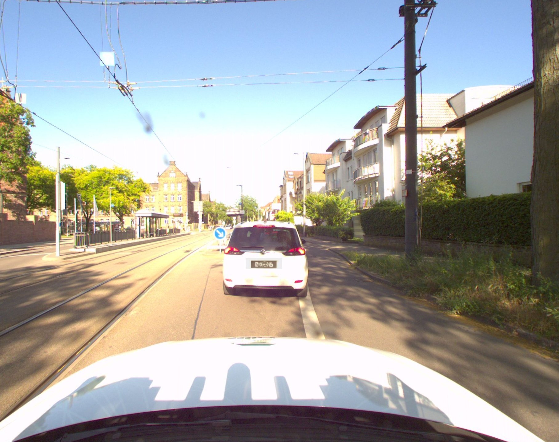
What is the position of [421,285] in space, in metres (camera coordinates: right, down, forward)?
(2.93, 1.35, 6.63)

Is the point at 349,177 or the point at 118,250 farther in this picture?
the point at 349,177

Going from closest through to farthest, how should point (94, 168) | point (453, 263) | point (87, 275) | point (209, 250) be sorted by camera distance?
point (453, 263), point (87, 275), point (209, 250), point (94, 168)

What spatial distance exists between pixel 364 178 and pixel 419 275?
73.8ft

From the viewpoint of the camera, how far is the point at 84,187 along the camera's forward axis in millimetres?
50342

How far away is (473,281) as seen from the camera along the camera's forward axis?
5895mm

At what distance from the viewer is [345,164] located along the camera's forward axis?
35396 millimetres

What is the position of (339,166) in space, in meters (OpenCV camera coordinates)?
(6.84, -6.38, 36.51)

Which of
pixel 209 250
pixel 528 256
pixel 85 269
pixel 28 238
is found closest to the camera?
pixel 528 256

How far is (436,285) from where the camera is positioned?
21.0 ft

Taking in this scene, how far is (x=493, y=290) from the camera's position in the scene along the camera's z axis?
545 centimetres

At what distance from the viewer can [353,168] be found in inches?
1268

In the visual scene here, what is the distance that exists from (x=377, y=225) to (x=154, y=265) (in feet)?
40.7

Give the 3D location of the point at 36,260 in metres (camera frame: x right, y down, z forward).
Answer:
(-11.42, 1.83, 12.82)

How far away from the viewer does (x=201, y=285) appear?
7.40m

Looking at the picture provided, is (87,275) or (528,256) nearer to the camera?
(528,256)

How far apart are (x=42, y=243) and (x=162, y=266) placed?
24003 mm

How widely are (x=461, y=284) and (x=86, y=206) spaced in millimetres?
55097

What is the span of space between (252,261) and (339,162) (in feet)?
105

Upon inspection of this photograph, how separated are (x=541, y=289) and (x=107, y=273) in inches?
426

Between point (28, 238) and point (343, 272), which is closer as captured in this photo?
point (343, 272)

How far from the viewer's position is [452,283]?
6.04 metres

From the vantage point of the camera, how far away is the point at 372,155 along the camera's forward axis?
27.8 metres
